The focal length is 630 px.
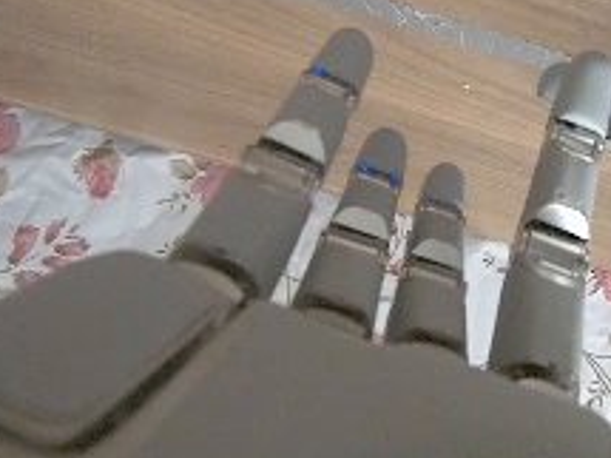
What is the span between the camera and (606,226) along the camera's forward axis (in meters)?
0.488

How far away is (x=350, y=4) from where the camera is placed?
1.174ft

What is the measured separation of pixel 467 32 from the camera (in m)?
0.344

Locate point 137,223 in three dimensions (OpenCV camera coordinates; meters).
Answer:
(-0.131, -0.006, 0.602)

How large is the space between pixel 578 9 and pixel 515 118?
10.5cm

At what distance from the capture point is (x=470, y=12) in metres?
0.330

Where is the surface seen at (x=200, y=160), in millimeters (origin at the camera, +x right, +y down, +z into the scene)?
(-84, -57, 607)

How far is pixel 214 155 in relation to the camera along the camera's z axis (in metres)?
0.590

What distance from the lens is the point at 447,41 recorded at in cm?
35.7

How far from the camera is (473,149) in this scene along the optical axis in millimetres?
449

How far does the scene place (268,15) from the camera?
39.3cm

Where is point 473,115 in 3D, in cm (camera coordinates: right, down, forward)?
(11.3, -7.1, 41.1)

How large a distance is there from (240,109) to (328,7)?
0.496ft

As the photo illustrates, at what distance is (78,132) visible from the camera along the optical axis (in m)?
0.621
